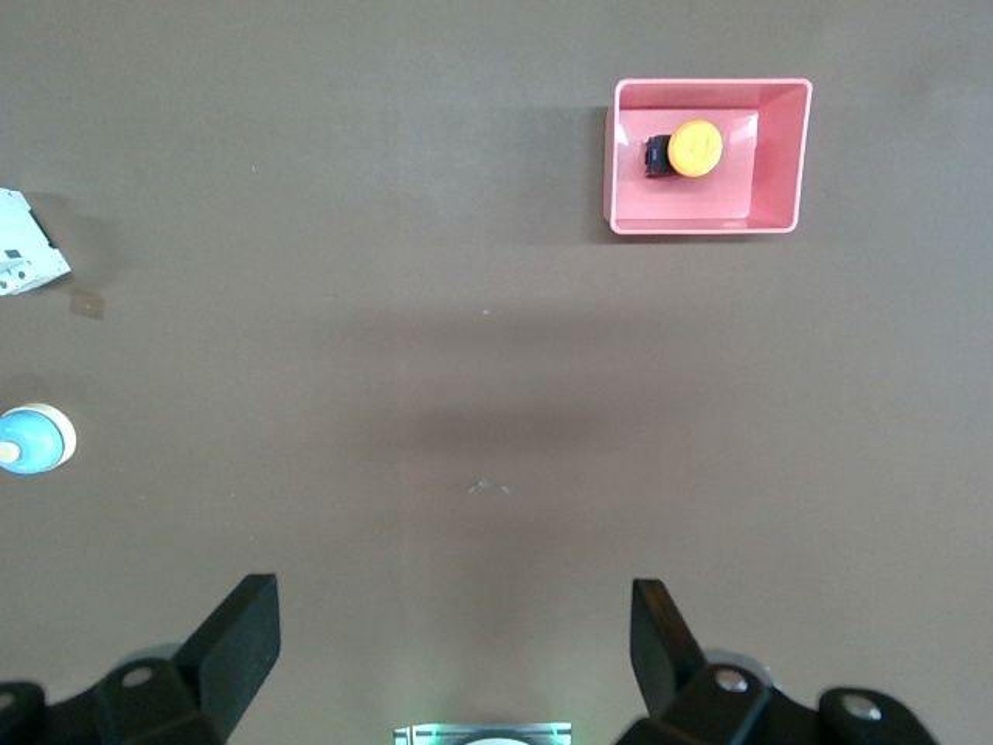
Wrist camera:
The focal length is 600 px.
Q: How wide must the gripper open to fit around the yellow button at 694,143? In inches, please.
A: Something like 1.6in.
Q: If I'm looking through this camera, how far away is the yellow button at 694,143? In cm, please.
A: I'd say 43.0cm.
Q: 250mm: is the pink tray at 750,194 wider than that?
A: nope
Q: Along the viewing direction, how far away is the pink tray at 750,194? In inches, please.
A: Its depth is about 20.3in.
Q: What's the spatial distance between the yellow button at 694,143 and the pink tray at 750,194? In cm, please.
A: I'd say 11.5cm.
